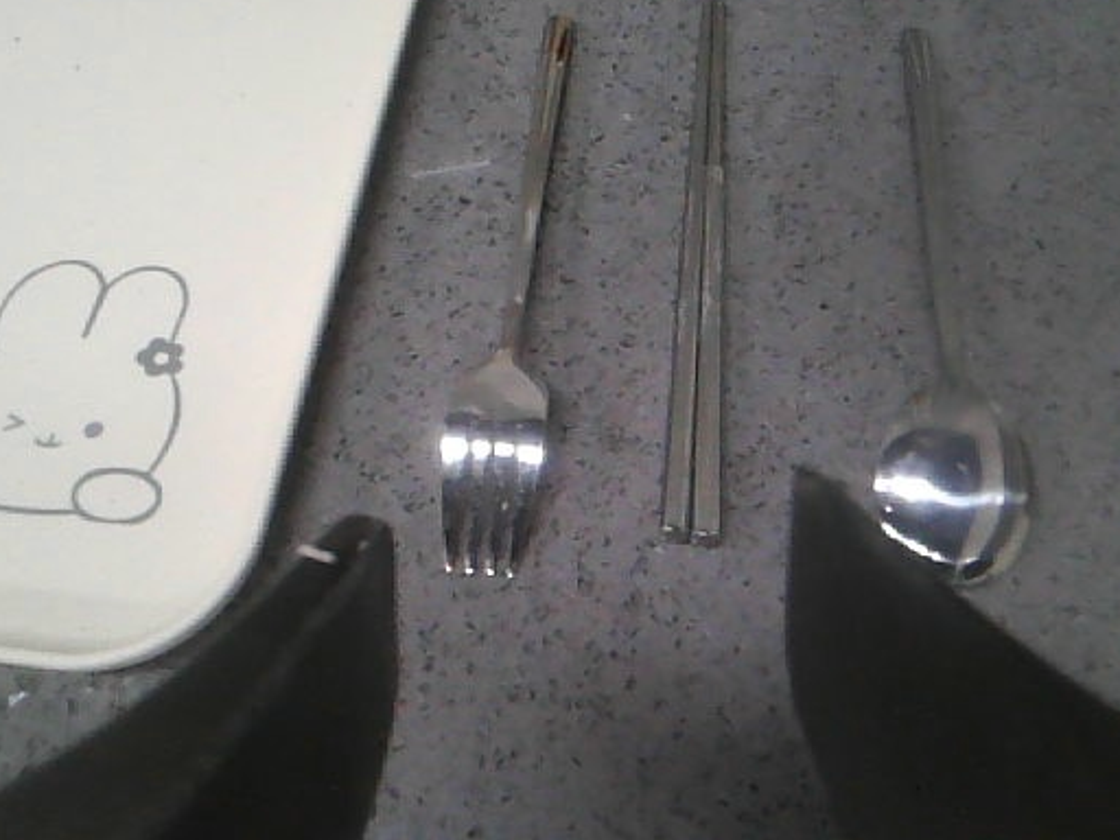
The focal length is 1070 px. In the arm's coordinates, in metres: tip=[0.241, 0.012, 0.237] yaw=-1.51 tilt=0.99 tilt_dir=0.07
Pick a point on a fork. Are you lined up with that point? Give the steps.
Fork: at (493, 427)
Where the gripper would land if it went straight down: (614, 822)
Gap right in the image ≈ -0.028 m
Gap up in the image ≈ 0.087 m
Image right, in the arm's axes = (cos(yaw), sin(yaw)) = (cos(-1.51), sin(-1.51)) = (0.061, -0.998)
Image up, in the arm's axes = (-sin(yaw), cos(yaw)) = (0.998, 0.061)
Move = gap right × image right + gap up × image up = -0.028 × (0.061, -0.998) + 0.087 × (0.998, 0.061) = (0.085, 0.033) m
New position = tip + move = (0.241, 0.012) + (0.085, 0.033) = (0.326, 0.045) m
Length of the move = √(0.085² + 0.033²) = 0.091 m
Lined up (within 0.02 m)? 0.091 ≥ 0.02, so no
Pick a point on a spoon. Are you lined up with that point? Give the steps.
Spoon: at (950, 482)
Where the gripper would land if it went straight down: (614, 822)
Gap right in the image ≈ 0.084 m
Gap up in the image ≈ 0.074 m
Image right, in the arm's axes = (cos(yaw), sin(yaw)) = (cos(-1.51), sin(-1.51)) = (0.061, -0.998)
Image up, in the arm's axes = (-sin(yaw), cos(yaw)) = (0.998, 0.061)
Move = gap right × image right + gap up × image up = 0.084 × (0.061, -0.998) + 0.074 × (0.998, 0.061) = (0.079, -0.079) m
New position = tip + move = (0.241, 0.012) + (0.079, -0.079) = (0.320, -0.067) m
Length of the move = √(0.079² + (-0.079)²) = 0.112 m
Lined up (within 0.02 m)? 0.112 ≥ 0.02, so no
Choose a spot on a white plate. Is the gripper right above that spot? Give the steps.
White plate: at (143, 44)
Where the gripper would land if it went straight down: (614, 822)
Gap right in the image ≈ -0.140 m
Gap up in the image ≈ 0.219 m
Image right, in the arm's axes = (cos(yaw), sin(yaw)) = (cos(-1.51), sin(-1.51)) = (0.061, -0.998)
Image up, in the arm's axes = (-sin(yaw), cos(yaw)) = (0.998, 0.061)
Move = gap right × image right + gap up × image up = -0.140 × (0.061, -0.998) + 0.219 × (0.998, 0.061) = (0.210, 0.153) m
New position = tip + move = (0.241, 0.012) + (0.210, 0.153) = (0.451, 0.165) m
Length of the move = √(0.210² + 0.153²) = 0.260 m
Lined up (within 0.02 m)? 0.260 ≥ 0.02, so no
